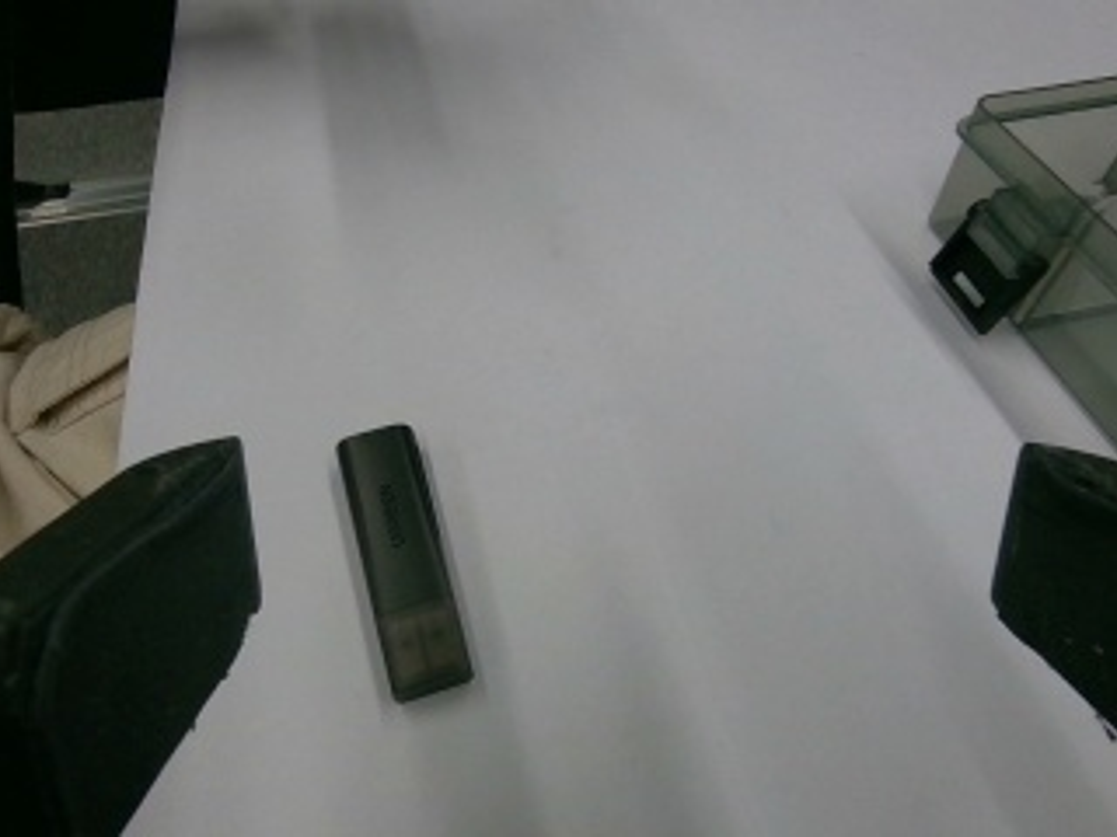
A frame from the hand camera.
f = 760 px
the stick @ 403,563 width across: 0.017 m
